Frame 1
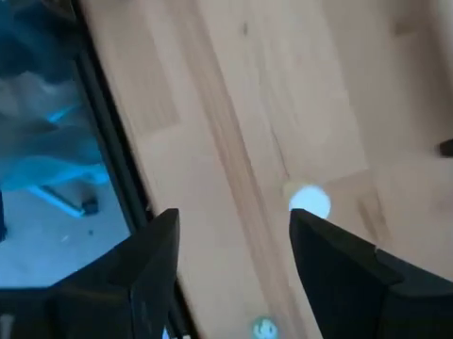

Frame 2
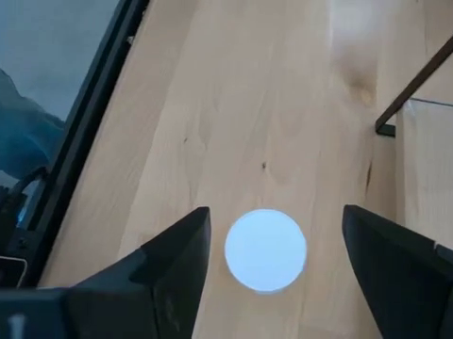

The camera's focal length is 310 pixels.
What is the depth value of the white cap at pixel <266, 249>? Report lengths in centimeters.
17.1 cm
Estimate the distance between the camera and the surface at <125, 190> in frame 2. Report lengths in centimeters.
25.3 cm
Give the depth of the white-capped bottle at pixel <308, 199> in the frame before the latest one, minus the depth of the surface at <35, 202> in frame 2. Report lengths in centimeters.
-4.6 cm
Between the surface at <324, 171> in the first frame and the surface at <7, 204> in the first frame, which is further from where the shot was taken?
The surface at <7, 204> in the first frame
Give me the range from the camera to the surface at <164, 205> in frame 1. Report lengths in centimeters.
27.9 cm
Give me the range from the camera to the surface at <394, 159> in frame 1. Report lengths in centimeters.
26.4 cm
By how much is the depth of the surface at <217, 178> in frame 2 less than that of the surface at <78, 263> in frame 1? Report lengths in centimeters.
89.7 cm
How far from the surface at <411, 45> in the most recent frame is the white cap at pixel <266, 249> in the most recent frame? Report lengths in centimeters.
26.7 cm
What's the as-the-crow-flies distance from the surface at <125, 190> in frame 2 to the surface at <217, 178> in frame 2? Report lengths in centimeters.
7.5 cm
